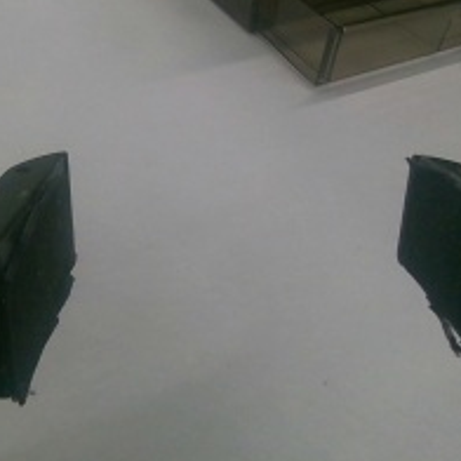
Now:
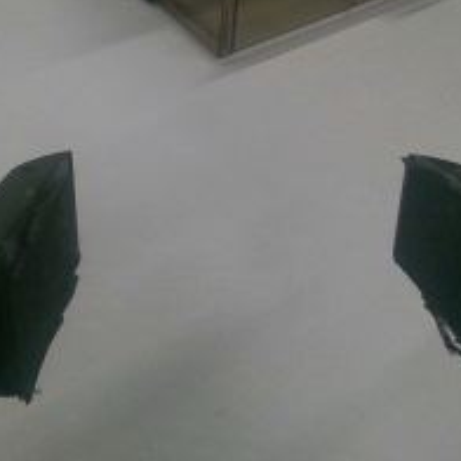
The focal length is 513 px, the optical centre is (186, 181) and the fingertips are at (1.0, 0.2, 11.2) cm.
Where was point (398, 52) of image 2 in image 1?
out of view
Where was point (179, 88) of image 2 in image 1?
[278, 110]
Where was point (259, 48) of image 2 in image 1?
[352, 80]
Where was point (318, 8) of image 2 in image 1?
[406, 50]
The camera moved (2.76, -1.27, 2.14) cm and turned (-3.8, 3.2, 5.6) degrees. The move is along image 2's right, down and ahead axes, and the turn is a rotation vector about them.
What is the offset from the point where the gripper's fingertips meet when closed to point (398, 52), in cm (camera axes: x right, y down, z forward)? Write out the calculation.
Match in image 1: out of view, so can't triangulate
Depth by eye ≈ 22.9 cm
Right of the camera = (x - centre x) · depth / focal length = (398 - 186) · 22.9 / 513 = 9.5 cm
Down from the camera = (y - centre y) · depth / focal length = (52 - 181) · 22.9 / 513 = -5.8 cm
Offset = (right, down, depth) - fingertips = (9.5, -5.8, 22.9) - (1.0, 0.2, 11.2) = (8.5, -6.0, 11.7) cm
Is that point where the fingertips would close? no
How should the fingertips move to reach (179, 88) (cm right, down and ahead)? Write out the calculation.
Match in image 1: (278, 110)
Lens distortion: small
Without the rotation = (278, 110) rotated by (3.8, -3.2, -5.6) degrees = (241, 68)
Disparity in x = 241 - 179 = 62 px
Pixels from centre = 241 - 186 = 55 px
Depth = (focal length · move right - pixels from centre · move ahead) / disparity = (513 · 2.76 - 55 · 2.14) / 62 = (1415.88 - 117.7) / 62 = 1298.18 / 62 = 20.9 cm
Right of the camera = (x - centre x) · depth / focal length = (179 - 186) · 20.9 / 513 = -0.3 cm
Down from the camera = (y - centre y) · depth / focal length = (88 - 181) · 20.9 / 513 = -3.8 cm
Offset = (right, down, depth) - fingertips = (-0.3, -3.8, 20.9) - (1.0, 0.2, 11.2) = (-1.3, -4.0, 9.7) cm
Is that point where the fingertips would close? no
